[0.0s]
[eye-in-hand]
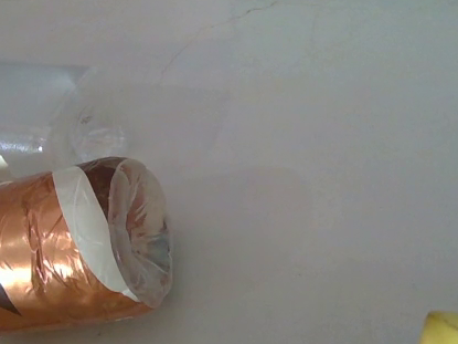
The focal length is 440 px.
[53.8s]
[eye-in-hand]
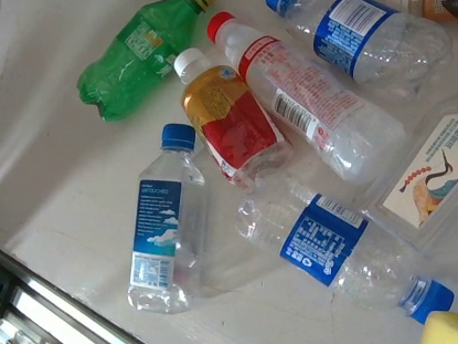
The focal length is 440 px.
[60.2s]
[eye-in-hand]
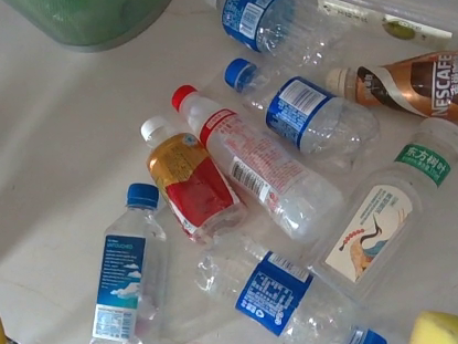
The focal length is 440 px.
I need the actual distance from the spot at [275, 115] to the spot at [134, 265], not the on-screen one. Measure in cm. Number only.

18.2

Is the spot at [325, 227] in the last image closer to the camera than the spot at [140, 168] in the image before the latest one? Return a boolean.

true

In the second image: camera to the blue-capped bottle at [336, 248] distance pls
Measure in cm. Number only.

30.0

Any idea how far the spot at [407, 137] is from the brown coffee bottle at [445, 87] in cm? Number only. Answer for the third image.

5.9

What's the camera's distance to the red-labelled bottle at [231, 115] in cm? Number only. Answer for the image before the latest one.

34.7

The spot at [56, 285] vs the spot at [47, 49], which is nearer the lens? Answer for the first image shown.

spot at [56, 285]

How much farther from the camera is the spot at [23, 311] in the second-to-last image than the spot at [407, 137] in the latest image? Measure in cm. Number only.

7.1

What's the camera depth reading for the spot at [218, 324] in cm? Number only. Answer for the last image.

39.7

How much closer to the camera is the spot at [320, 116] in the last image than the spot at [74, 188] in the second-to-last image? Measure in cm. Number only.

9.7

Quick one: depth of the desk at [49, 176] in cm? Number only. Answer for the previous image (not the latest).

48.3

